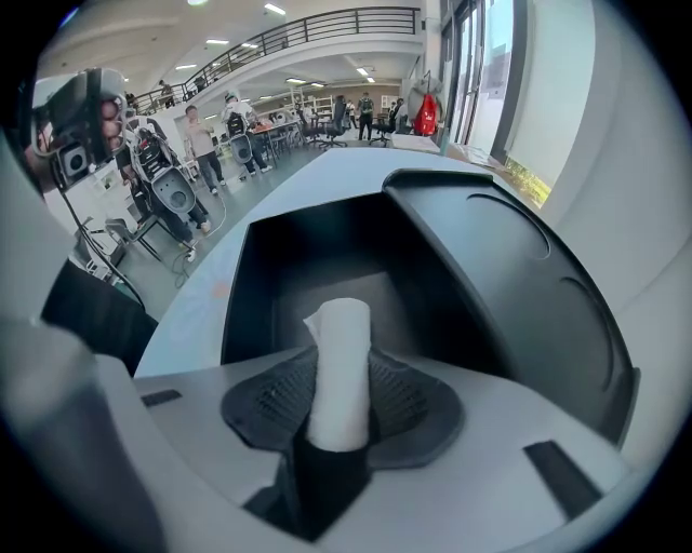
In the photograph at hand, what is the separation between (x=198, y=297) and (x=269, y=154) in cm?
440.6

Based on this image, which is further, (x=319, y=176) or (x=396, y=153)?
(x=396, y=153)

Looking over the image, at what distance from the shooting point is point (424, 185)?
13.3 cm

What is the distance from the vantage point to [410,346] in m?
0.125

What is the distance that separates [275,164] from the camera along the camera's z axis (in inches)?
115.60

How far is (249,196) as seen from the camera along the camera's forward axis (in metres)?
2.137

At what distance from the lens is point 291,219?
0.147 meters

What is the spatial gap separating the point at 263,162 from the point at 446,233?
3662 mm

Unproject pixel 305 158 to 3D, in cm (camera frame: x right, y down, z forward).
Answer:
(-87.4, -243.8, 301.7)

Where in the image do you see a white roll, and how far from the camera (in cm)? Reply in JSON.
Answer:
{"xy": [338, 368], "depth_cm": 9.1}

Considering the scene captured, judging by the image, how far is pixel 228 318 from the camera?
0.087m

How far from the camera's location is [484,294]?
70mm

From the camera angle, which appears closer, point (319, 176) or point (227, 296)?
point (227, 296)

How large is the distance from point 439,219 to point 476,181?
102 millimetres

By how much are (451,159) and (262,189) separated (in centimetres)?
260.8

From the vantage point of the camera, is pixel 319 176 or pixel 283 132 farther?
pixel 283 132

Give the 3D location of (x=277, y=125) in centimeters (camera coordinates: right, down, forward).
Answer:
(-135.5, -288.0, 241.8)

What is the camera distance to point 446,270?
0.281ft
